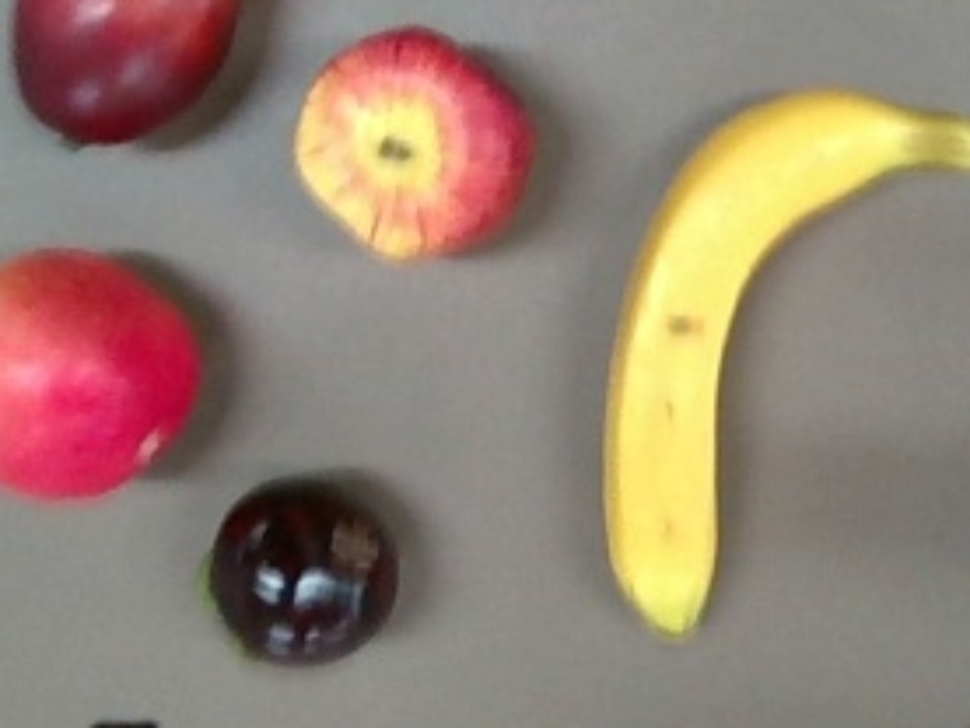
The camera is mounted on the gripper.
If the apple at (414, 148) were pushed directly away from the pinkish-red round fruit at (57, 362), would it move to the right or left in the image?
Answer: right
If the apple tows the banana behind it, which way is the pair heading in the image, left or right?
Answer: left
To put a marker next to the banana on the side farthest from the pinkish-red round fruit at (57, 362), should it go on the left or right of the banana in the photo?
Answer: right
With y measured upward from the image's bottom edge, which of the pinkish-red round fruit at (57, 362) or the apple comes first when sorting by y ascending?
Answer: the pinkish-red round fruit
